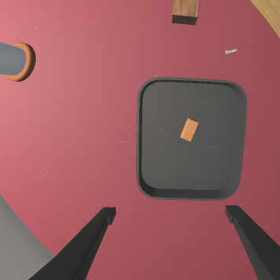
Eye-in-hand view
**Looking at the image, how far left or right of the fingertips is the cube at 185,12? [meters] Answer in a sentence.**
To be in line with the cube at 185,12, the fingertips should slide 0.028 meters to the right.

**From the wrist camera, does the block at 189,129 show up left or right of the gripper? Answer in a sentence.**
Relative to the end effector, the block at 189,129 falls on the right.

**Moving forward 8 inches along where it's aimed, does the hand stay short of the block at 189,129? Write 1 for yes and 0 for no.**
1

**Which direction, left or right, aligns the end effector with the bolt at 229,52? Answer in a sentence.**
To reach the bolt at 229,52, the hand has to go right.

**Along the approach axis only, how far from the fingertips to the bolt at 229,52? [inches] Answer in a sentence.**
The along-axis distance from the fingertips to the bolt at 229,52 works out to 11.3 inches.

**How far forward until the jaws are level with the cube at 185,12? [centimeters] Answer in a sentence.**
The along-axis distance from the fingertips to the cube at 185,12 works out to 25.1 centimeters.

